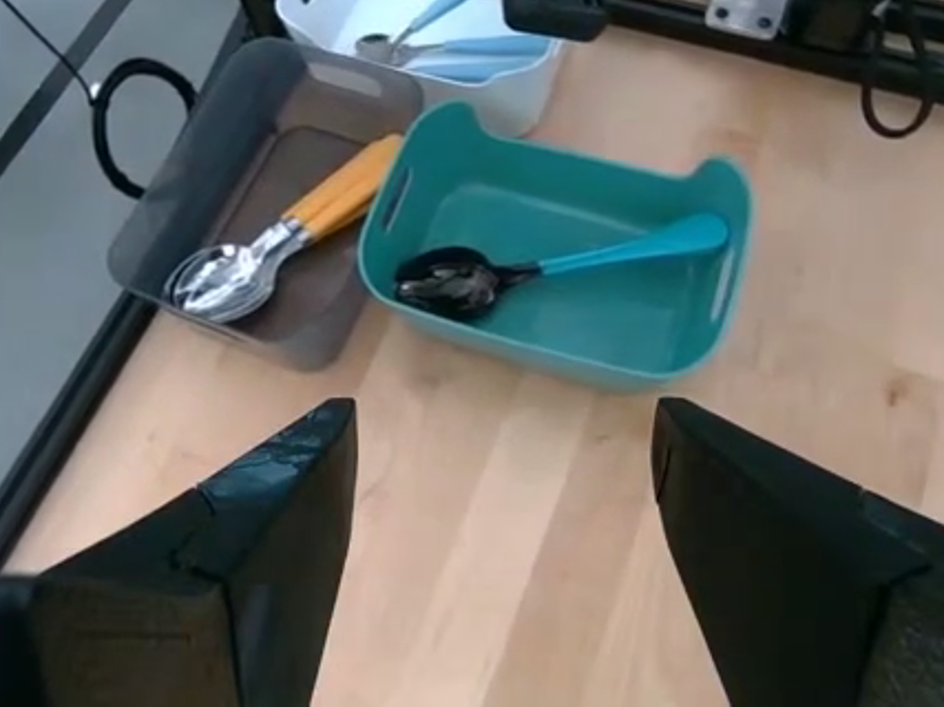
Query: Suppose the gripper extends 8 inches forward. Do the fingertips end up beyond the point level with the gray bin at [197, 157]? Reply YES or NO.
Result: NO
Query: Sideways direction to move the gripper away from the gray bin at [197, 157]?
Result: right
Query: Which is it in the photo: is the gray bin at [197, 157] to the left or to the right of the dark-headed spoon at [551, 268]?
Result: left
Query: To land on the dark-headed spoon at [551, 268], should the gray bin at [197, 157] move up or down on screen?
Result: down
Query: If the camera-carrying gripper advances 8 inches, do the fingertips stop short of the point even with the dark-headed spoon at [551, 268]? Reply YES or NO.
Result: YES
